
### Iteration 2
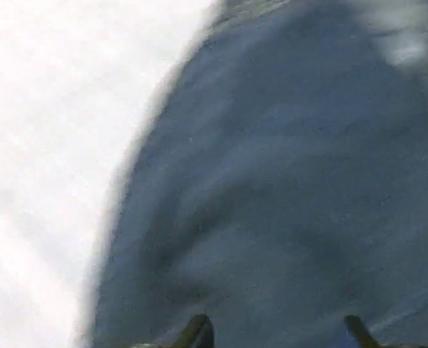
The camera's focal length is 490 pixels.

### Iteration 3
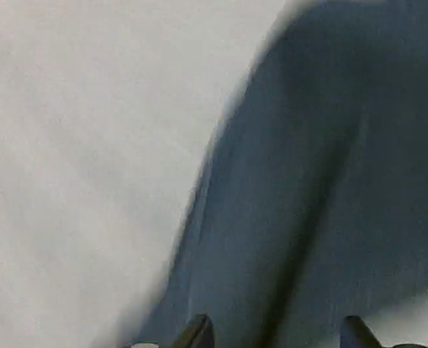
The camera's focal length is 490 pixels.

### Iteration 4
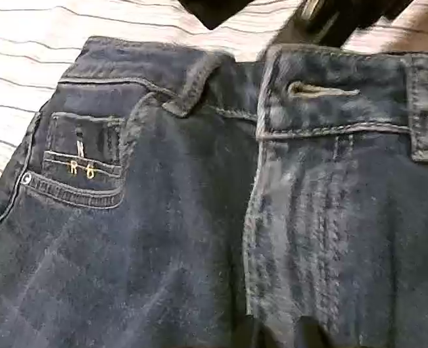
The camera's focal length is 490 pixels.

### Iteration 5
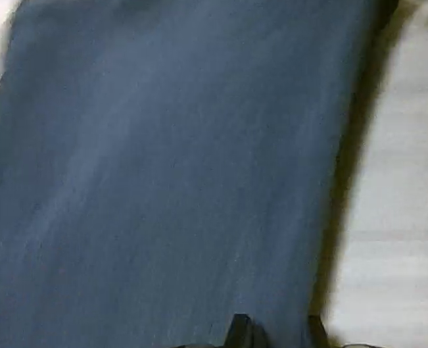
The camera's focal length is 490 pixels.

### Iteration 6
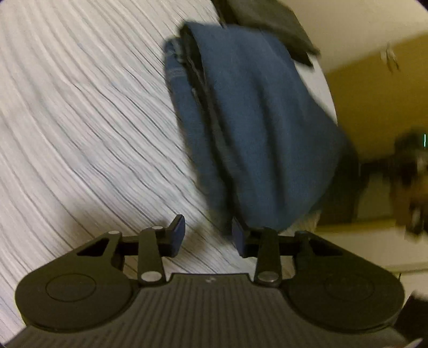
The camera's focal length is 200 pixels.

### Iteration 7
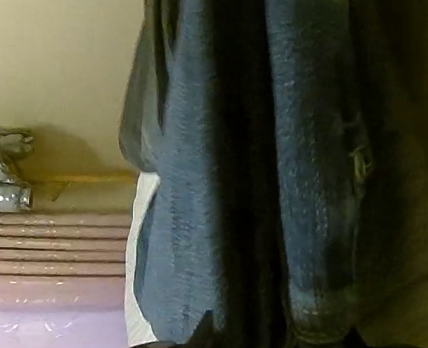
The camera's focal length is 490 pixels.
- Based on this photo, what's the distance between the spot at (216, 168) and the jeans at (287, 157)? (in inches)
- 0.7 inches
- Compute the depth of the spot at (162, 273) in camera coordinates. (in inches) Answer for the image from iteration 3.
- 10.8 inches
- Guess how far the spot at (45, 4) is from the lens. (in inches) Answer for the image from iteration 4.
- 16.7 inches
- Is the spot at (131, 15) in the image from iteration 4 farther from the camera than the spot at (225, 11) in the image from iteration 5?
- yes
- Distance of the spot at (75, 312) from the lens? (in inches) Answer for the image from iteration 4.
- 8.3 inches
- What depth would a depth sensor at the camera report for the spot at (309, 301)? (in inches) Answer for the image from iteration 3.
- 9.4 inches
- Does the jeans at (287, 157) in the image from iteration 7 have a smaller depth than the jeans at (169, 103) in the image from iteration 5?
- yes
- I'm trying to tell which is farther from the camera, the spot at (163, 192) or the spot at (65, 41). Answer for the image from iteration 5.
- the spot at (65, 41)
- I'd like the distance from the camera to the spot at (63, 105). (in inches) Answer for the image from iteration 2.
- 17.0 inches
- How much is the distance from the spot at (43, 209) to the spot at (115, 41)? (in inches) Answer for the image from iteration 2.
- 7.0 inches
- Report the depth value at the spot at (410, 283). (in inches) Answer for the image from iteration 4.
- 6.5 inches
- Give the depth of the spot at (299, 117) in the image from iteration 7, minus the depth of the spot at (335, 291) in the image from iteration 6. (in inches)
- 1.8 inches
